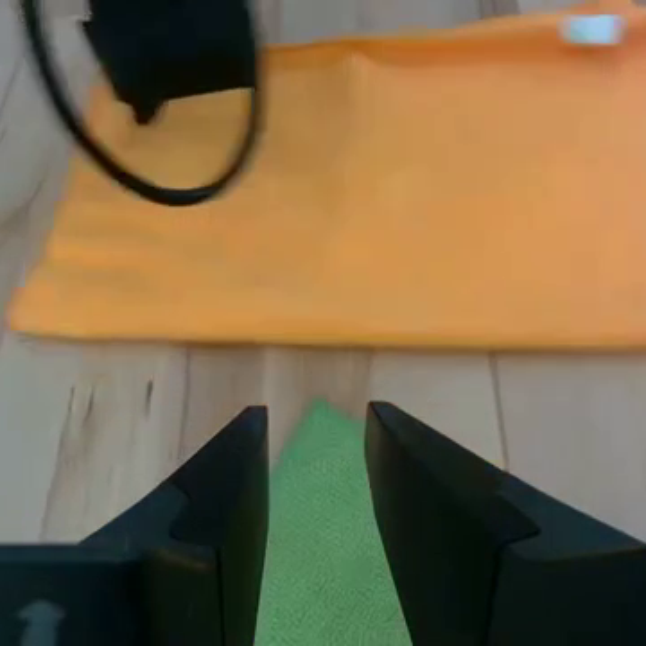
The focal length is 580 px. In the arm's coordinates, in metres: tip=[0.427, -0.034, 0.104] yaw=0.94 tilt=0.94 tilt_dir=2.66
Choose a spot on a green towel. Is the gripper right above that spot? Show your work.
Green towel: pixel (329, 602)
Going straight down, the gripper lands at: (356, 552)
Error right in the picture ≈ -0.010 m
Error up in the picture ≈ -0.015 m
Picture right, in the arm's axes = (cos(yaw), sin(yaw)) = (cos(0.94), sin(0.94)) = (0.590, 0.808)
Picture up, in the arm's axes = (-sin(yaw), cos(yaw)) = (-0.808, 0.590)
Move = error right × picture right + error up × picture up = -0.010 × (0.590, 0.808) + (-0.015) × (-0.808, 0.590) = (0.006, -0.017) m
Target = tip + move = (0.427, -0.034) + (0.006, -0.017) = (0.433, -0.051) m
Distance to move = √(0.006² + (-0.017)²) = 0.018 m
Lined up (within 0.02 m)? 0.018 < 0.02, so yes
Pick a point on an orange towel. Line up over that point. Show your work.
Orange towel: pixel (476, 203)
Going straight down, the gripper lands at: (356, 552)
Error right in the picture ≈ 0.066 m
Error up in the picture ≈ 0.142 m
Picture right, in the arm's axes = (cos(yaw), sin(yaw)) = (cos(0.94), sin(0.94)) = (0.590, 0.808)
Picture up, in the arm's axes = (-sin(yaw), cos(yaw)) = (-0.808, 0.590)
Move = error right × picture right + error up × picture up = 0.066 × (0.590, 0.808) + 0.142 × (-0.808, 0.590) = (-0.076, 0.137) m
Target = tip + move = (0.427, -0.034) + (-0.076, 0.137) = (0.351, 0.103) m
Distance to move = √((-0.076)² + 0.137²) = 0.157 m
Lined up already (within 0.02 m)? 0.157 ≥ 0.02, so no
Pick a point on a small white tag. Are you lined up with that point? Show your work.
Small white tag: pixel (587, 29)
Going straight down, the gripper lands at: (356, 552)
Error right in the picture ≈ 0.135 m
Error up in the picture ≈ 0.230 m
Picture right, in the arm's axes = (cos(yaw), sin(yaw)) = (cos(0.94), sin(0.94)) = (0.590, 0.808)
Picture up, in the arm's axes = (-sin(yaw), cos(yaw)) = (-0.808, 0.590)
Move = error right × picture right + error up × picture up = 0.135 × (0.590, 0.808) + 0.230 × (-0.808, 0.590) = (-0.106, 0.245) m
Target = tip + move = (0.427, -0.034) + (-0.106, 0.245) = (0.321, 0.211) m
Distance to move = √((-0.106)² + 0.245²) = 0.267 m
Lined up (within 0.02 m)? 0.267 ≥ 0.02, so no
